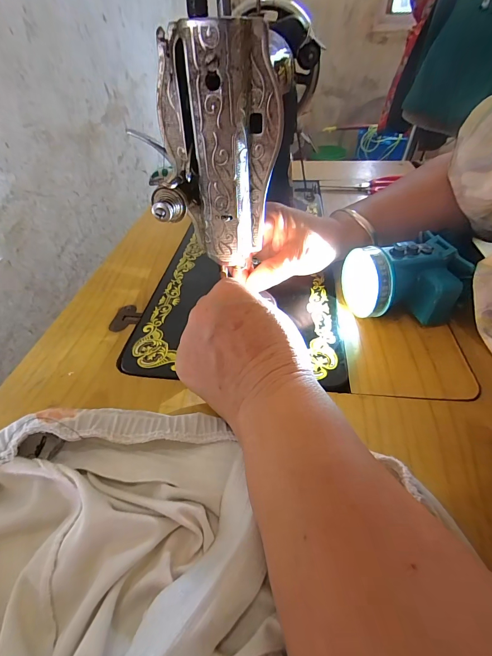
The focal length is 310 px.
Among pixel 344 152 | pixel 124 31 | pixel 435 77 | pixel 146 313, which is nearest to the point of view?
pixel 146 313

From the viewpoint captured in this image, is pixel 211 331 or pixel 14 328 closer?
pixel 211 331

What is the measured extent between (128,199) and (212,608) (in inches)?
30.30

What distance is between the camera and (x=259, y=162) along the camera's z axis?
0.667ft

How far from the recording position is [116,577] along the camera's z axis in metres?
0.138

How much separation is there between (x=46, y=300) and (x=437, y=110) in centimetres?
98.5

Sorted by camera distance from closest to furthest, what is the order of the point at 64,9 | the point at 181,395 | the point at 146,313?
the point at 181,395 < the point at 146,313 < the point at 64,9

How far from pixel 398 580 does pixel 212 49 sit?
23.4 centimetres

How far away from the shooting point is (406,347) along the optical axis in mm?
253

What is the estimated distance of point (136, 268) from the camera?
1.132 ft

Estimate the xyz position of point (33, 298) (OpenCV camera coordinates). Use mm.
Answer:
(-305, -43, 450)

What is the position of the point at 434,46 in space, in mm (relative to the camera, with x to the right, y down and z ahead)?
(471, -702, 780)

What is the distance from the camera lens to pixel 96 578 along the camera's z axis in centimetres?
13.7

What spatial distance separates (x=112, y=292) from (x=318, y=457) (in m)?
0.262

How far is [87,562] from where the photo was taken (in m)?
0.140

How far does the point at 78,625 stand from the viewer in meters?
0.127

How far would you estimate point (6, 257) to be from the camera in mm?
400

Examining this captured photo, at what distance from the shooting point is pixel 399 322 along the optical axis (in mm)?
271

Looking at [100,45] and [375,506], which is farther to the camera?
[100,45]

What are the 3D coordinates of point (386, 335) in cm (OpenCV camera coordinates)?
(11.9, 0.6, 26.4)

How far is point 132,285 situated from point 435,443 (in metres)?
0.292

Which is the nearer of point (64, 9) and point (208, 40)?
point (208, 40)

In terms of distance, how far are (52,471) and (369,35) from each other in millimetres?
2765
